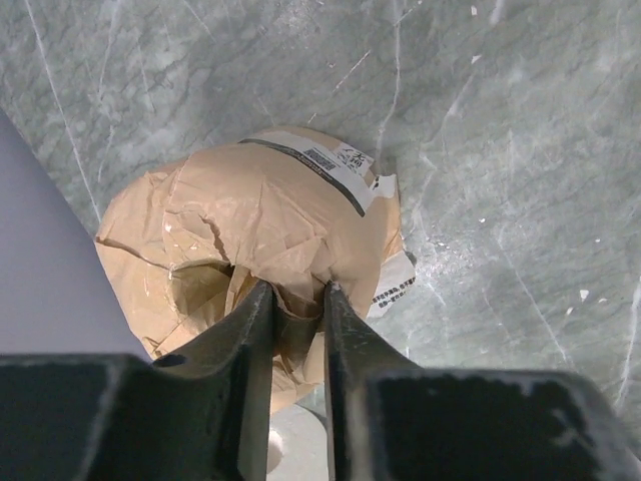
How far is the surface at <178, 69> located from the surface at <491, 188>? Measure in centimeters.
19.3 centimetres.

Find the distance between the surface at <491, 188> and the camera. Measure in centimeters.
21.1 centimetres.

For this image, determine the depth of the surface at <266, 254>. Measure in centimeters.
13.9 centimetres.

Camera-wise, the surface at <332, 283> or the surface at <85, 182>, which is closer?
The surface at <332, 283>.

